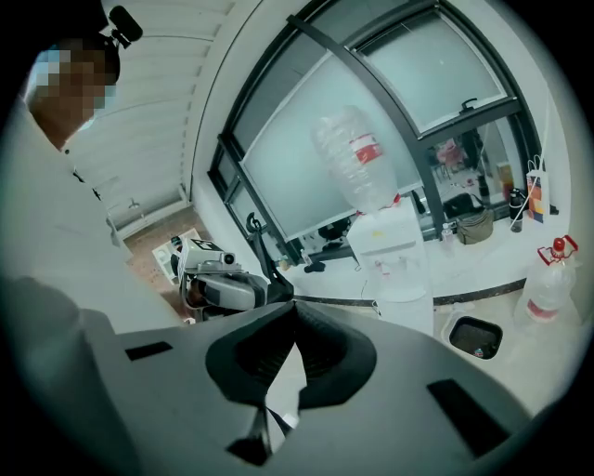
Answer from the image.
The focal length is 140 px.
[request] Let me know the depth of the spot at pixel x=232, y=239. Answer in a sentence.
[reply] The spot at pixel x=232, y=239 appears at a camera distance of 2.41 m.
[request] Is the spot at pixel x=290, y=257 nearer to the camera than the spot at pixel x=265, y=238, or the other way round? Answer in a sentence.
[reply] From the camera's viewpoint, the closer of the spot at pixel x=265, y=238 and the spot at pixel x=290, y=257 is the spot at pixel x=290, y=257.
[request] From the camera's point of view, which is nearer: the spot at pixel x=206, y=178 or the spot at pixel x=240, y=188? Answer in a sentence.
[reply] From the camera's viewpoint, the closer of the spot at pixel x=206, y=178 and the spot at pixel x=240, y=188 is the spot at pixel x=240, y=188.
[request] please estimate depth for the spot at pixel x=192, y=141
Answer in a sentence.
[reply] From where the picture was taken, the spot at pixel x=192, y=141 is about 1.54 m away.
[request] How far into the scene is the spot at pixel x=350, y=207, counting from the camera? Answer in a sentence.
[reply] Along the camera's viewing axis, the spot at pixel x=350, y=207 is 1.20 m out.
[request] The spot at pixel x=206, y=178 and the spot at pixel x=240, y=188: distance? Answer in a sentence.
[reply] The straight-line distance between the spot at pixel x=206, y=178 and the spot at pixel x=240, y=188 is 0.99 m.
